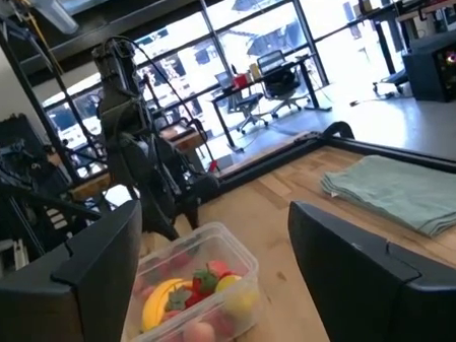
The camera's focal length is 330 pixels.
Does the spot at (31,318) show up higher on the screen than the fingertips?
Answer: no
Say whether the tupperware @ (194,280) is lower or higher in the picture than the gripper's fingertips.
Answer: lower
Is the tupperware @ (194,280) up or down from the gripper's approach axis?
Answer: down
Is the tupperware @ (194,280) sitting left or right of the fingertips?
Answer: left
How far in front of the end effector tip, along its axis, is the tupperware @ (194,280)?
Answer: 0.241 m
